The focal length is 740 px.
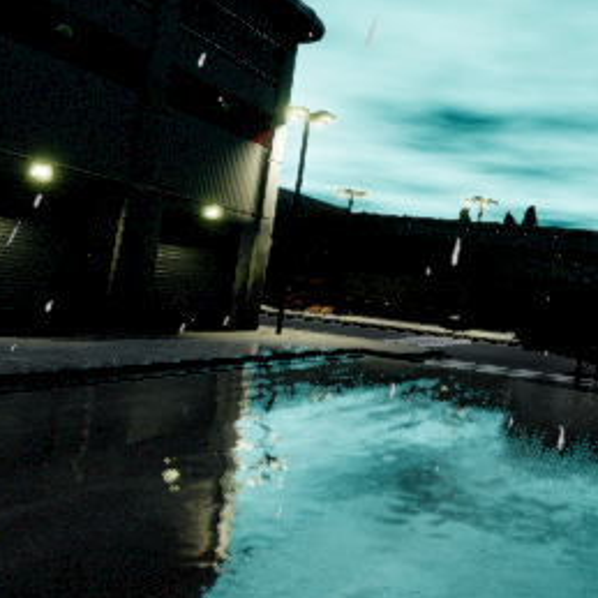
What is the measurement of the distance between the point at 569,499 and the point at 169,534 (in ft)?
17.8

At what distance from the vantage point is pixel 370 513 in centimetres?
911

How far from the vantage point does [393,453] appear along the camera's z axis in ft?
40.8

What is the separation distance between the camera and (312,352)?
26.5 m

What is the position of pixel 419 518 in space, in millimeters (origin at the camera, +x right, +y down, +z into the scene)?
(1476, 2544, 9018)

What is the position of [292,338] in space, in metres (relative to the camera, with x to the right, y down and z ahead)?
(-0.05, 1.49, 31.89)

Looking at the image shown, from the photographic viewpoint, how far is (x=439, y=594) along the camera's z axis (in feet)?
22.4

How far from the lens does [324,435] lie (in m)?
13.5

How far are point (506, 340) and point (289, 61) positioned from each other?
24627mm

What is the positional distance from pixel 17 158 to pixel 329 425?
41.8ft

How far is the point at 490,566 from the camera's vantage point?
24.7ft

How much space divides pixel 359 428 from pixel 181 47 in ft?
58.0

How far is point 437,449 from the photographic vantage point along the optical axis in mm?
13025

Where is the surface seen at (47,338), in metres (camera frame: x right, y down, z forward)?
(-6.77, 0.91, 23.14)

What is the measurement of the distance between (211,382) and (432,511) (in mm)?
10329

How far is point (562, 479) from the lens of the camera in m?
11.4

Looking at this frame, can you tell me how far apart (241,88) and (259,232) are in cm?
611

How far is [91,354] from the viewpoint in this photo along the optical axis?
66.3 feet
